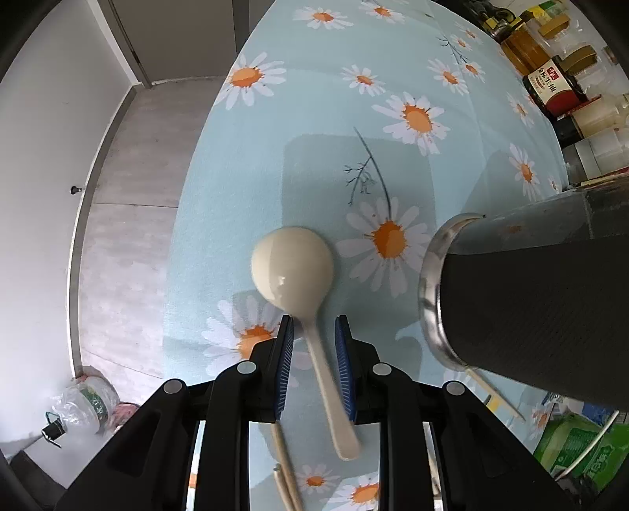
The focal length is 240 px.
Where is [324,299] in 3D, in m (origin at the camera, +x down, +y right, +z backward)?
(0.020, 0.005, -0.133)

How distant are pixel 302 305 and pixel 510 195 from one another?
8.35 inches

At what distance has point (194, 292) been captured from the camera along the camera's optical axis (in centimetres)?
12.2

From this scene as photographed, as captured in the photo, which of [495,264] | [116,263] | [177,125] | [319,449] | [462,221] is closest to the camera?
[495,264]

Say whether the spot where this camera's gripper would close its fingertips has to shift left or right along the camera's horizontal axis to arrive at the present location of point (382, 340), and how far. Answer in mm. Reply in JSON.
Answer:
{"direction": "right", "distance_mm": 40}

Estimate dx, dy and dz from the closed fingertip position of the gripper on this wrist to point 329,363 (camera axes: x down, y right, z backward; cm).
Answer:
(2.3, 0.8, -0.1)

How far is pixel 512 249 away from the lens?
0.273ft

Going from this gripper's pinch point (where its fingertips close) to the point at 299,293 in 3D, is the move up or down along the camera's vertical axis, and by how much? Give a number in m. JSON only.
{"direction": "up", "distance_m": 0.019}

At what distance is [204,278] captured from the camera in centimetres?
12.3

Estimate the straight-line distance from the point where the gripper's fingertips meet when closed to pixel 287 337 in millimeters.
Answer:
28

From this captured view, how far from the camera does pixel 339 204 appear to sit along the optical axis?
0.453 feet

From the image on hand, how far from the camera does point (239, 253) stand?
0.127 meters

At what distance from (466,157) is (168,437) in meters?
0.244

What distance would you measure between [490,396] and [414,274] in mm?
145

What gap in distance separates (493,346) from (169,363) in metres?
0.178

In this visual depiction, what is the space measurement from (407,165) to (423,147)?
2.5 centimetres

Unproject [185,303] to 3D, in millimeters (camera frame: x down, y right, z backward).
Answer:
(22, -73, -120)

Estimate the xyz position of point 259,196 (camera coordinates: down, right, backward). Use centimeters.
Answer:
(-3.8, -3.2, -13.1)

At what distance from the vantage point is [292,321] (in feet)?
0.406

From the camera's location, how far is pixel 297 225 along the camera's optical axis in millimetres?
133

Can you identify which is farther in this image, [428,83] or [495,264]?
[428,83]

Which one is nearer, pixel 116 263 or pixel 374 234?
pixel 374 234

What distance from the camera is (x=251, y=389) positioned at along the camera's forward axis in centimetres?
7.4

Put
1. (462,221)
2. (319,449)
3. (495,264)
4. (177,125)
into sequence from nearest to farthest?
(495,264)
(319,449)
(462,221)
(177,125)

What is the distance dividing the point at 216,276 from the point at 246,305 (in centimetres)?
2.3

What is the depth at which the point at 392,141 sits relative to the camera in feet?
0.485

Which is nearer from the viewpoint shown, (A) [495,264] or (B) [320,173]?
(A) [495,264]
